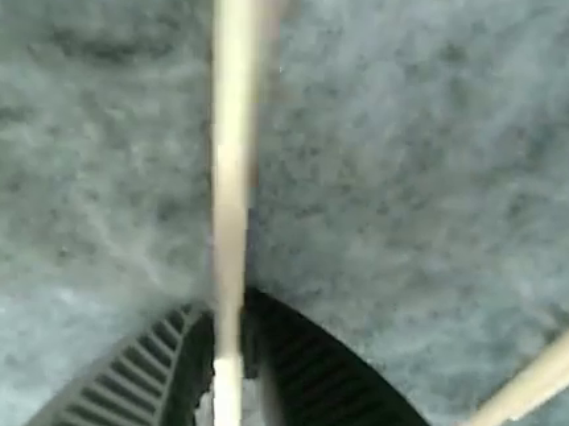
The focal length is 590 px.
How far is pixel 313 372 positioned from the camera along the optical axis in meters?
0.10

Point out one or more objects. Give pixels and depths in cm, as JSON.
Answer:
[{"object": "wooden chopstick", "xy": [234, 165], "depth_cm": 10.7}]

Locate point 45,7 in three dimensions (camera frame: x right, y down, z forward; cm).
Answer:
(-3.8, -3.2, 9.5)

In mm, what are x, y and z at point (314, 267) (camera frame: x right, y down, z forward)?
(6, 11, 116)

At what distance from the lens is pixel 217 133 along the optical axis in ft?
0.35

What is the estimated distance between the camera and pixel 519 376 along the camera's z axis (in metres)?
0.14

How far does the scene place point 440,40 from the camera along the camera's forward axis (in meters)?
0.10

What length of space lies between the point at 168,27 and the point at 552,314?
0.315 feet

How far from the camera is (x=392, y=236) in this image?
0.373 feet

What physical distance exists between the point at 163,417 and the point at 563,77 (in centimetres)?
8.6

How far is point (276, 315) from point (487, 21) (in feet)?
0.21

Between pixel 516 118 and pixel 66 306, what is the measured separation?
0.09 metres

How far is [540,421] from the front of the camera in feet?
0.46

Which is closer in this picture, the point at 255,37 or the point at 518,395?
the point at 255,37

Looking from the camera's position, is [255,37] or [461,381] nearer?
[255,37]

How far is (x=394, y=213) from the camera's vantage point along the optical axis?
4.39 inches

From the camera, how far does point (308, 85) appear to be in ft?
0.33
